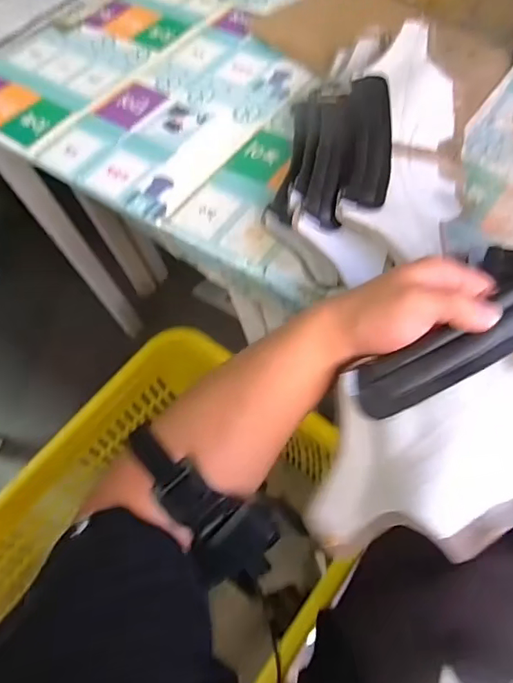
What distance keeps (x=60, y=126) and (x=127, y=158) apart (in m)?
0.136

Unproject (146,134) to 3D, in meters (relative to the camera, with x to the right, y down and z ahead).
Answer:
(-0.147, -0.285, 0.673)

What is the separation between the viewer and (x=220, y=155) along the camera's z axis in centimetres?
63.1

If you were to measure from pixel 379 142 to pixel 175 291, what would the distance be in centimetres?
105.9

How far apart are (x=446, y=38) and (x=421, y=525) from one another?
69.7 centimetres

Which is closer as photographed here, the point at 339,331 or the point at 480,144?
the point at 339,331

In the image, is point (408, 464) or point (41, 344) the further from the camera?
point (41, 344)

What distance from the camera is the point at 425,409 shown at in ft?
1.101

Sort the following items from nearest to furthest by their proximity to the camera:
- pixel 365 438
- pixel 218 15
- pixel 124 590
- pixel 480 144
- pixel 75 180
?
1. pixel 124 590
2. pixel 365 438
3. pixel 480 144
4. pixel 75 180
5. pixel 218 15

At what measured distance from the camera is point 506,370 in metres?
0.330

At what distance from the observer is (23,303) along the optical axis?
1625 mm

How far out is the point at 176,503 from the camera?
0.375 meters

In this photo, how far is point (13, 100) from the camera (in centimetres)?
73.7

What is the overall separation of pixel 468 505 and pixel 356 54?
1.934 feet

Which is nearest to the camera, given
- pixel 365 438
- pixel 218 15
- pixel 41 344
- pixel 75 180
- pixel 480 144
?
pixel 365 438

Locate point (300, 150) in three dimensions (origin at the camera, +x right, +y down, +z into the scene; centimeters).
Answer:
(5.3, -22.9, 56.8)

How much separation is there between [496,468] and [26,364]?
128.6cm

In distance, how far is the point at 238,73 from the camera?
719 millimetres

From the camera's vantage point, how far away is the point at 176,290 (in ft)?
5.022

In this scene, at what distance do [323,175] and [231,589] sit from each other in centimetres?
75.0

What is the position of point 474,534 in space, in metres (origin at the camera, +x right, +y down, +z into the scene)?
(0.132, 0.115, 0.302)

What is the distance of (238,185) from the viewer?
0.599 m
